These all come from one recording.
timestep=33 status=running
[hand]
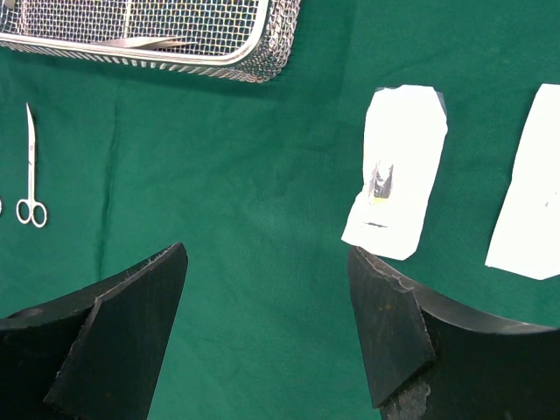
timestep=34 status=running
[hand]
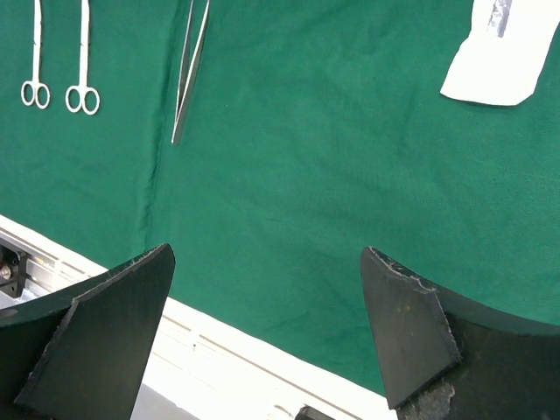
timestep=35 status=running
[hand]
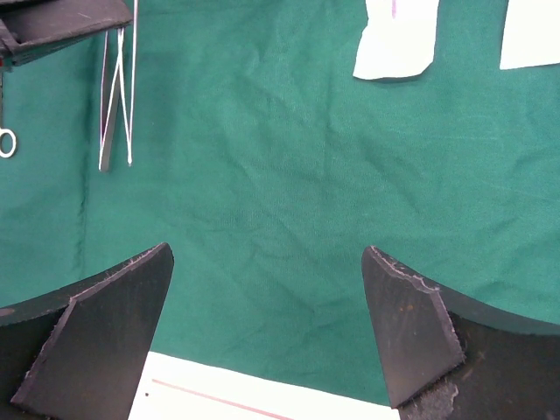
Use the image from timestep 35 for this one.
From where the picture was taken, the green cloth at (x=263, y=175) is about 27.2 cm away.
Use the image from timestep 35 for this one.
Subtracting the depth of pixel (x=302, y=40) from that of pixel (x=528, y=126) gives -4.1 cm.
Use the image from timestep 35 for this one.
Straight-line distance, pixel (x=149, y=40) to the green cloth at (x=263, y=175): 16.1 cm.
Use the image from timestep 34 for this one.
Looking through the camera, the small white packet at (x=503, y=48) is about 21.6 cm away.
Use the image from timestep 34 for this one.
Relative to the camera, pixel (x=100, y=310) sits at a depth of 9.0 cm.
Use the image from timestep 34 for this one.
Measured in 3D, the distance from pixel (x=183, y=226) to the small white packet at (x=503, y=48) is 29.5 cm.
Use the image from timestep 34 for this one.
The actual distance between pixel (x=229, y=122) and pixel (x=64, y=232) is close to 26.8 cm.
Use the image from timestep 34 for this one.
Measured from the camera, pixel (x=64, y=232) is 41.8 cm away.
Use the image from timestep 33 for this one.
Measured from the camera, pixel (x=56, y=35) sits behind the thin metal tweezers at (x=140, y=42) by 5.3 cm.
